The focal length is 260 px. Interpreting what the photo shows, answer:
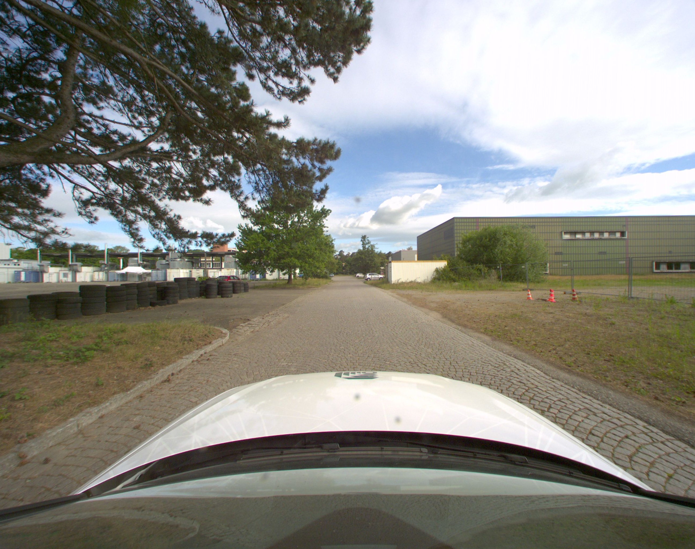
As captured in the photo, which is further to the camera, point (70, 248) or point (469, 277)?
point (469, 277)

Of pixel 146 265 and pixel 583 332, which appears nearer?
pixel 583 332

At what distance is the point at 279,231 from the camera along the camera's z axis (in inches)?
1052

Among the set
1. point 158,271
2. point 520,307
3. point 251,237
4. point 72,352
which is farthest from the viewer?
point 158,271

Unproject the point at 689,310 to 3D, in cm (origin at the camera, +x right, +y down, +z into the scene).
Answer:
(1167, 126, 899)

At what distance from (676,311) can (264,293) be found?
71.1 feet

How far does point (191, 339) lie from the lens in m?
5.50

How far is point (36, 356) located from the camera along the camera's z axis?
147 inches

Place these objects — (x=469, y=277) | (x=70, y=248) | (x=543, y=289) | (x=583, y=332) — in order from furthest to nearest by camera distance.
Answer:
(x=469, y=277), (x=543, y=289), (x=70, y=248), (x=583, y=332)

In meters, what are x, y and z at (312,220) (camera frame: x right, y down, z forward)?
(-4.60, -5.97, 29.90)

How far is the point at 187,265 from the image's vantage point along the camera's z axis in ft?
210

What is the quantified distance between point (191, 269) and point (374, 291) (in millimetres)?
58208

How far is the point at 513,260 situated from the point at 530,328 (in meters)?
23.2

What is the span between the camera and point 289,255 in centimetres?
2936

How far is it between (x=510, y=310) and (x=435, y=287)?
14356mm

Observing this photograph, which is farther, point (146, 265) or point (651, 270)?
point (146, 265)

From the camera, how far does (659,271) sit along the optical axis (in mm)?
43369

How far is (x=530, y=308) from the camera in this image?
10.2 metres

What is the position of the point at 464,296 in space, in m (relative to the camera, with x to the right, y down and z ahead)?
(6.67, 1.40, 15.42)

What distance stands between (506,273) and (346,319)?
24.4 m

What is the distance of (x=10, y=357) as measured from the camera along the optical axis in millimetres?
3615

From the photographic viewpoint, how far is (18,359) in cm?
361

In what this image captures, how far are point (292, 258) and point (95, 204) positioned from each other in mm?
15718
